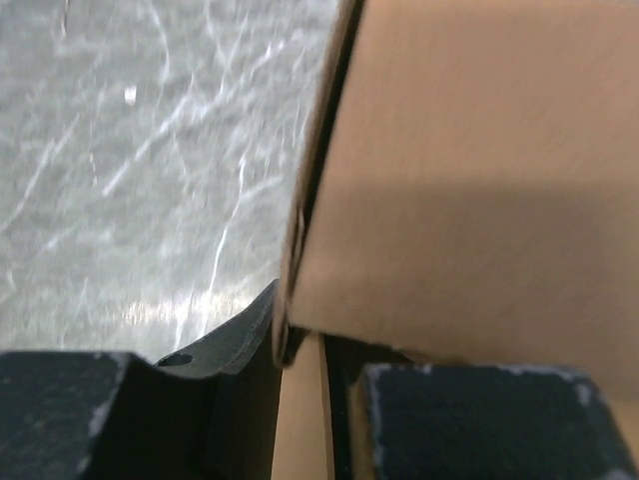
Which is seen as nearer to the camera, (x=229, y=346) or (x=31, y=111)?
(x=229, y=346)

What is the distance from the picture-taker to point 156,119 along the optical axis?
249 millimetres

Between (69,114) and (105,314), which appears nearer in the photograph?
(105,314)

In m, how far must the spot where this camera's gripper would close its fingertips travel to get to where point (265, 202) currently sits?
0.103

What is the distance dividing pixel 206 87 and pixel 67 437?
0.260m

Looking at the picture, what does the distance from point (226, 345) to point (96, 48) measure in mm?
265

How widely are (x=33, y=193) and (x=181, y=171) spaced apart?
0.090 meters

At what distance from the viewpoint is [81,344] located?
0.711ft

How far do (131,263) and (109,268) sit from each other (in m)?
0.013

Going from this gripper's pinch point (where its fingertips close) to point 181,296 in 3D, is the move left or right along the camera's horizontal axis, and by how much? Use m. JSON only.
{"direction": "left", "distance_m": 0.073}

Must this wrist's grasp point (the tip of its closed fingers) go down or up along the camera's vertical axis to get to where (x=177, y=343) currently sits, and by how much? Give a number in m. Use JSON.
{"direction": "down", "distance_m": 0.039}

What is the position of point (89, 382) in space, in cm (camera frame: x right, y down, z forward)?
(-1.9, 1.2, 3.3)

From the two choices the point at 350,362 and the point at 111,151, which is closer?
the point at 350,362

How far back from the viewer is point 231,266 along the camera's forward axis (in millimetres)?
230

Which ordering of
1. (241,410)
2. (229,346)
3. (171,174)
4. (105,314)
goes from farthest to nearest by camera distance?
(171,174) → (105,314) → (229,346) → (241,410)

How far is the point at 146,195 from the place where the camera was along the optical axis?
0.779 feet

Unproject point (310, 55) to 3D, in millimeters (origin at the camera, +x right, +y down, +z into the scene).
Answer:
(-6, -127, 264)

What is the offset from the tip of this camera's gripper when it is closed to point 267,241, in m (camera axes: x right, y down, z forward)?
(-0.025, -0.018, 0.085)

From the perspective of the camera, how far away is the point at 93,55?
258 millimetres

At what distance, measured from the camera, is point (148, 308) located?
0.223 metres

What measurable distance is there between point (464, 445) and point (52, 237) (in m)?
0.263

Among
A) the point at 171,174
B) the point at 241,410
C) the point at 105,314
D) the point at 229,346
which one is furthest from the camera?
the point at 171,174

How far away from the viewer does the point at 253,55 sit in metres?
0.262

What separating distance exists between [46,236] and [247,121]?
0.456 ft

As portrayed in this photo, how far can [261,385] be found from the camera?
0.273 feet

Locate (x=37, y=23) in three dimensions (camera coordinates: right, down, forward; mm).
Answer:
(-190, -148, 262)

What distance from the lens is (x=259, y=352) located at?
0.082 metres
